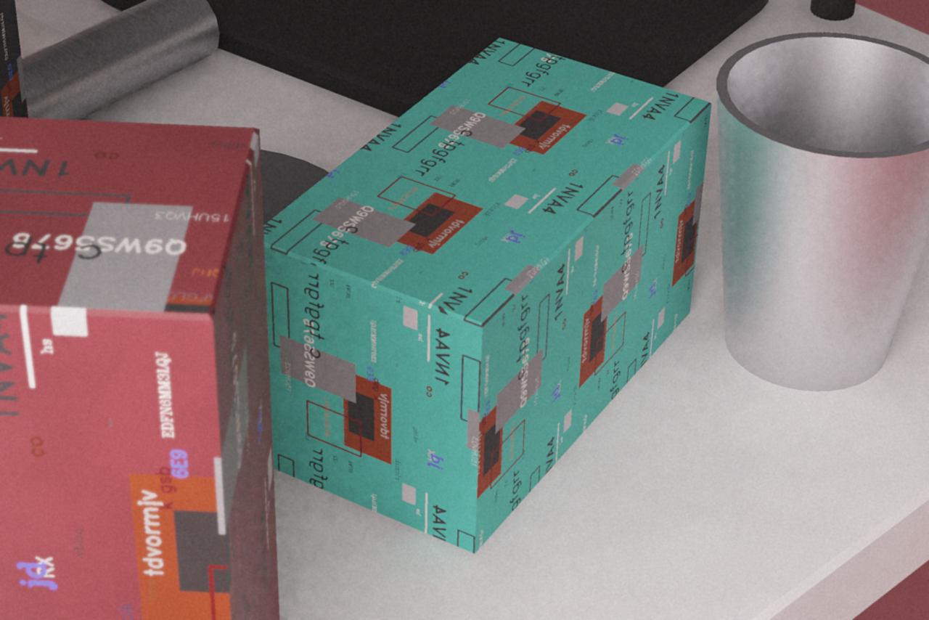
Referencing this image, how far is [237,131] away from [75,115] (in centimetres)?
32.2

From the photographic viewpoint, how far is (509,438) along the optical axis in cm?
53.5

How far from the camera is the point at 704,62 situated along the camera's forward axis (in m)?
0.756

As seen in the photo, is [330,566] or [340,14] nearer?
[330,566]

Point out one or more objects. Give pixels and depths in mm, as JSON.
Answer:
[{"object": "cup", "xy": [820, 208], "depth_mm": 555}]

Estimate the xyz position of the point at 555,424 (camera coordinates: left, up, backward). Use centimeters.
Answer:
(-2.4, -3.1, -56.1)

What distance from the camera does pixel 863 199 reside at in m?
0.552

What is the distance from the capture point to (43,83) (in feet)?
2.257

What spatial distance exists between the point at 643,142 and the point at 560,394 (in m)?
0.072

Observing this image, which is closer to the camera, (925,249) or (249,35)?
(925,249)

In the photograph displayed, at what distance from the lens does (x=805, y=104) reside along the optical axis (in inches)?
23.82

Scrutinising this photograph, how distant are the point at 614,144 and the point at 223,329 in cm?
22.9

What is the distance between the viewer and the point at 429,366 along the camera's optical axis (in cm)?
51.4

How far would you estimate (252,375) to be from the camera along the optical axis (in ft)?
1.312

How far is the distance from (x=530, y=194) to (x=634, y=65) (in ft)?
0.658

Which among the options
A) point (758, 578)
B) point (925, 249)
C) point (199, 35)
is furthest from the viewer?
point (199, 35)

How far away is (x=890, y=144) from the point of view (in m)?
0.602

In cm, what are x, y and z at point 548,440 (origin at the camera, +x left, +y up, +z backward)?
(-2.2, -3.5, -56.0)
